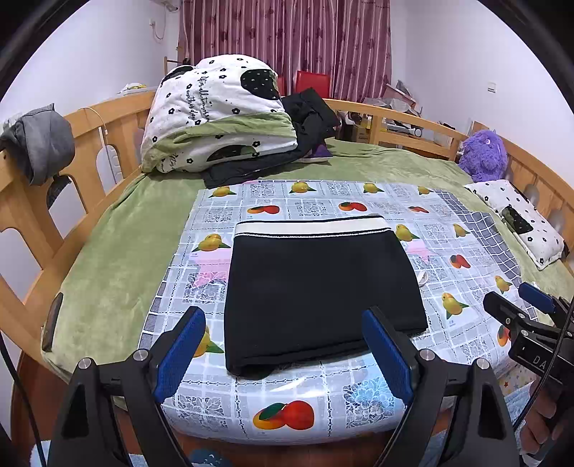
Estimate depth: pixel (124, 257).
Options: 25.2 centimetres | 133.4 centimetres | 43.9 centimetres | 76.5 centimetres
43.9 centimetres
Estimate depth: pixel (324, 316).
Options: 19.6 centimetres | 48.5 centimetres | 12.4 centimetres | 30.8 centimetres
30.8 centimetres
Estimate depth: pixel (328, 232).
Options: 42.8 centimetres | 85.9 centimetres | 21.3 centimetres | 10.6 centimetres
42.8 centimetres
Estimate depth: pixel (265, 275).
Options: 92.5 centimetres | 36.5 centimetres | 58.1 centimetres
36.5 centimetres
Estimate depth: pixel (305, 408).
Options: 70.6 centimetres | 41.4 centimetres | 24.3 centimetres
24.3 centimetres
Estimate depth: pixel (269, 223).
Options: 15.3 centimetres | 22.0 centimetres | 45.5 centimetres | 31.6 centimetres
45.5 centimetres
